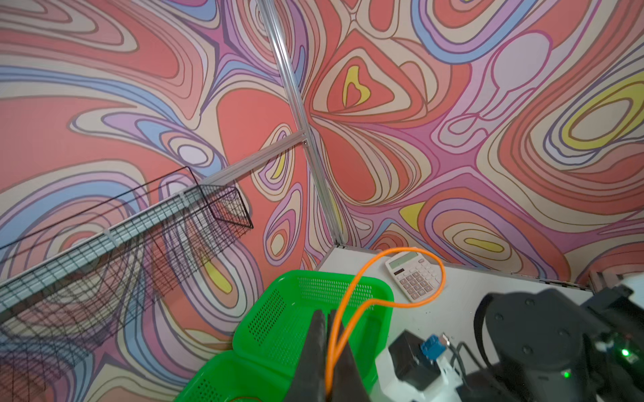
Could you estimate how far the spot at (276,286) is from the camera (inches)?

27.6

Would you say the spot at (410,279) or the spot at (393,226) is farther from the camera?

spot at (393,226)

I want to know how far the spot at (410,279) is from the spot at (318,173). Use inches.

18.1

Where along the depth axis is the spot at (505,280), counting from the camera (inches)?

23.3

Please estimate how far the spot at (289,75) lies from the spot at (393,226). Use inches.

23.5

